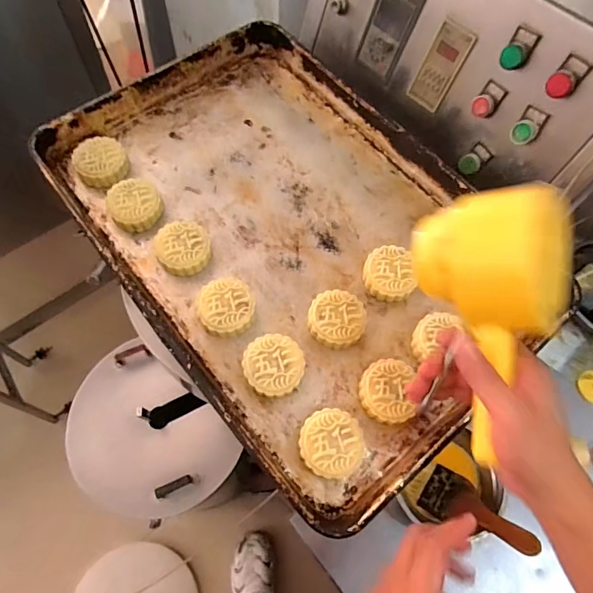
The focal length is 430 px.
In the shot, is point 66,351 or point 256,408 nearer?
point 256,408

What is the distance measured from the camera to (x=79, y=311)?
1528 millimetres

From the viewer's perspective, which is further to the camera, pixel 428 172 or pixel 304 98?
pixel 304 98

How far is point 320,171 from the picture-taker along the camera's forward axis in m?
0.602

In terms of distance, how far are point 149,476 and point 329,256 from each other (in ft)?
2.312

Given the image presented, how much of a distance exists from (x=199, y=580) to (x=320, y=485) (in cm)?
98.9

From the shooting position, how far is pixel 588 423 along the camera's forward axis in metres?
0.719

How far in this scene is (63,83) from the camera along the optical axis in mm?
960

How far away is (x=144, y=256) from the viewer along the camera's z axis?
0.540 metres

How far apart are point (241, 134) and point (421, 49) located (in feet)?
0.908

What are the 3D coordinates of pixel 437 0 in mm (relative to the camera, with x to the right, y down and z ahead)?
(182, -383, 556)

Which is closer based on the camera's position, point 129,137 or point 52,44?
point 129,137

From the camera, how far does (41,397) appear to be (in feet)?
4.665

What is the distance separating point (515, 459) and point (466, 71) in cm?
49.1

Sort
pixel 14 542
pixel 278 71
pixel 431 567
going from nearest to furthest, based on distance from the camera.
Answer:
pixel 431 567 → pixel 278 71 → pixel 14 542

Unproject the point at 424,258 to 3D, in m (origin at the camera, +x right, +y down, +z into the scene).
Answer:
(0.103, -0.031, 0.347)

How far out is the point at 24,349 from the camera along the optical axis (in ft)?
4.495

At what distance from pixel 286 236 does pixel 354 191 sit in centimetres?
11.9

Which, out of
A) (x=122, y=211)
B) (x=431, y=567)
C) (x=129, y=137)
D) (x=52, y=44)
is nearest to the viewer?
(x=431, y=567)

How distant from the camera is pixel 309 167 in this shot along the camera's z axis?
604 millimetres

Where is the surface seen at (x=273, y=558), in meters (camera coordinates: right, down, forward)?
(-0.063, 0.715, 1.172)

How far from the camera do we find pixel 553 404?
12.88 inches

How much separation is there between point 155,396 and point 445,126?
2.639 feet
